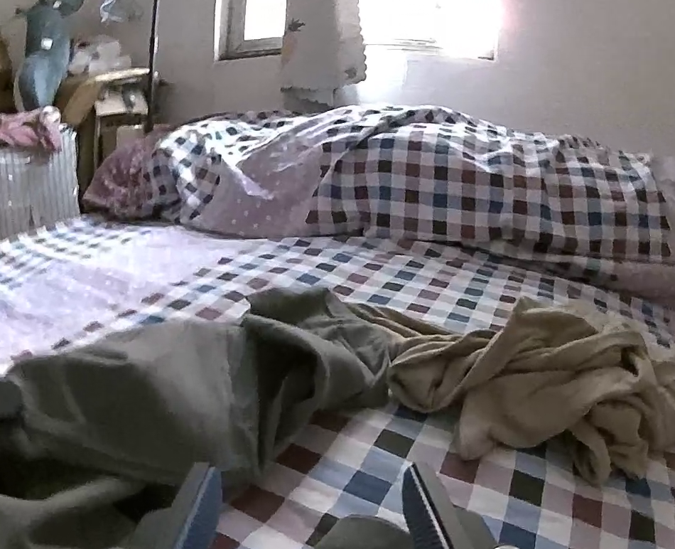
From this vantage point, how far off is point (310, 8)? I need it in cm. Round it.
About 118 cm.
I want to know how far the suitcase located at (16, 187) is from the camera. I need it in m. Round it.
About 1.06 m.
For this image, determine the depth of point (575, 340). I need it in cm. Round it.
About 31 cm.
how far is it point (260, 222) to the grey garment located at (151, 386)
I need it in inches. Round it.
About 25 in.
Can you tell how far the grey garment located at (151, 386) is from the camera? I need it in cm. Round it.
About 18 cm.
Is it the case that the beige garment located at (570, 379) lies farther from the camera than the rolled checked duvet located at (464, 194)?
No.
